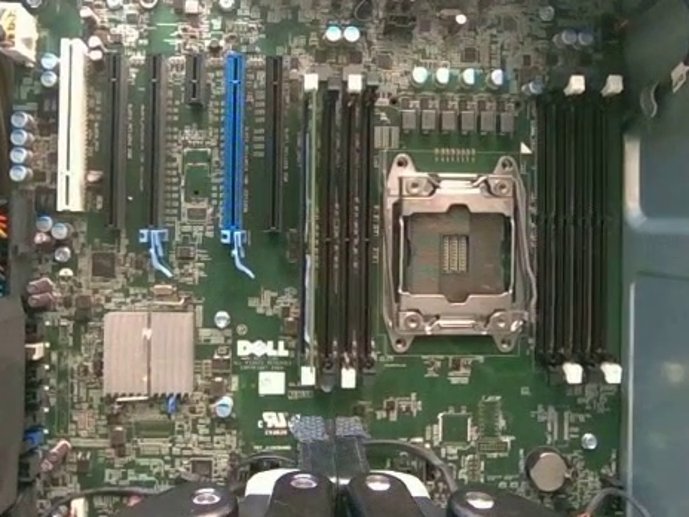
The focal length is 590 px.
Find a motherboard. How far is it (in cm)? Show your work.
Position in the image: (294, 184)
Opposite edges: (28, 227), (618, 230)
Span in pixels = √((618 - 28)² + (230 - 227)²) = 590 px
Actual span ≈ 31.3 cm
Distance = focal length × actual span / span in pixels = 590 × 31.3 / 590 = 31.3 cm
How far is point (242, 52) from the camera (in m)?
0.31
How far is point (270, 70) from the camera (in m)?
0.30
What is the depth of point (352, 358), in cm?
30.4
